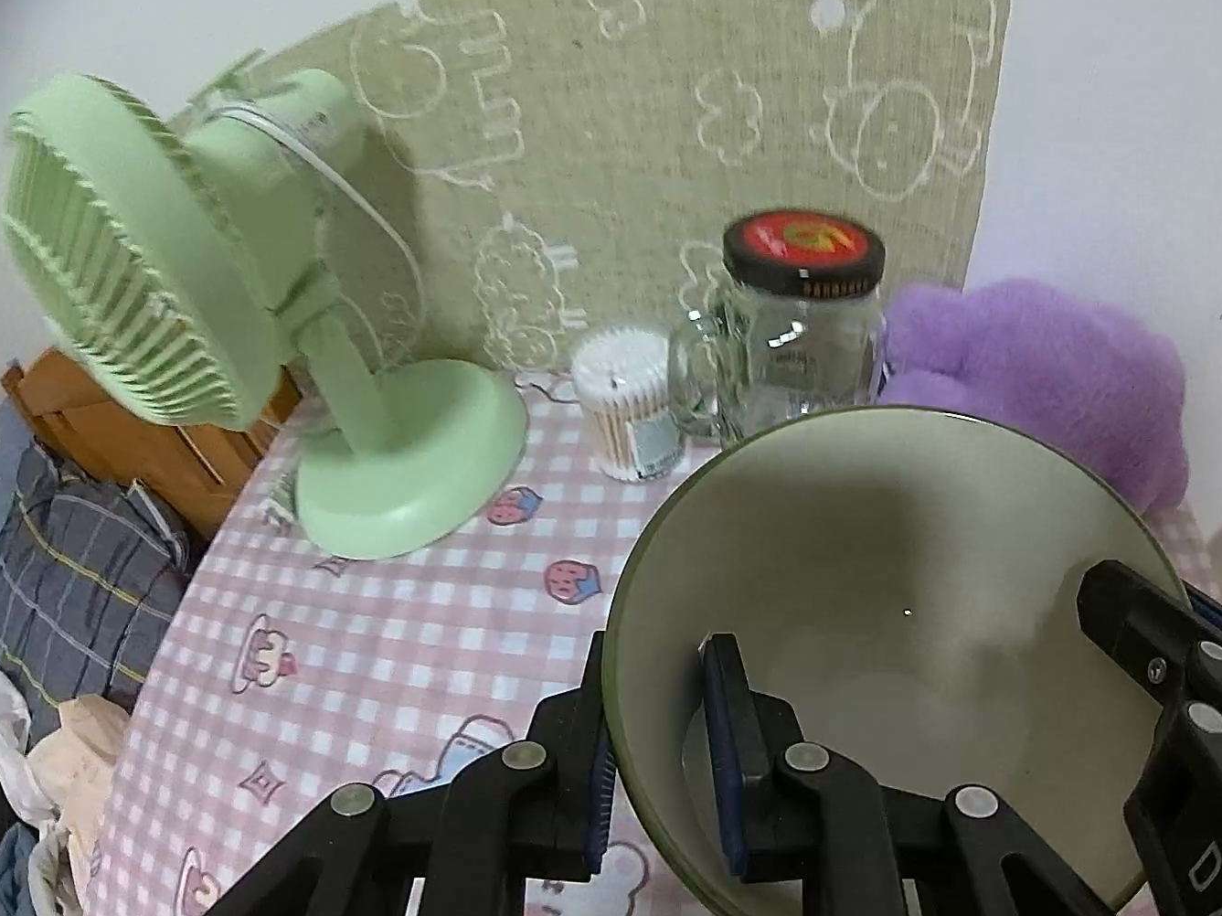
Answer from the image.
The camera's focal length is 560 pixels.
Question: If this image were split down the middle into two tiles, which tile would hold the part of the large pale green bowl seen at (892,596), right or left?
Answer: Right.

Question: Pushing the black lid seen at (803,242) rightward: does that bring it nearer the image centre?
Answer: No.

Question: Moving from the black lid seen at (803,242) to the green desk fan seen at (197,322), does the horizontal pixel coordinate increase?
Answer: No.

Question: Which way must the camera pan, right or left, for the green desk fan seen at (197,322) to leave the frame without ever passing the middle?
Answer: Right.

